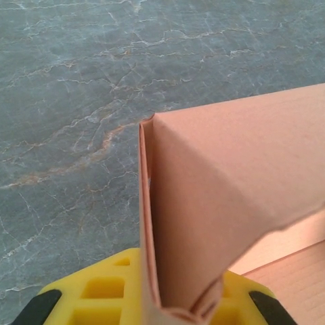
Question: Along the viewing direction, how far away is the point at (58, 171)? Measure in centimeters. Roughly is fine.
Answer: 23 cm

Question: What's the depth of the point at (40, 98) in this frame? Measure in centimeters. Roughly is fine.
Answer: 25 cm

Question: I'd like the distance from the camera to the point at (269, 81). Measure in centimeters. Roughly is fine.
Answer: 36 cm

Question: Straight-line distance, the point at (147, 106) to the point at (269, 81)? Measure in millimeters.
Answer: 178 mm

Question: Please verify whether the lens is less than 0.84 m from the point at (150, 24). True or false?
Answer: true

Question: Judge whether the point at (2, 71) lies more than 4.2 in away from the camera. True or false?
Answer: true

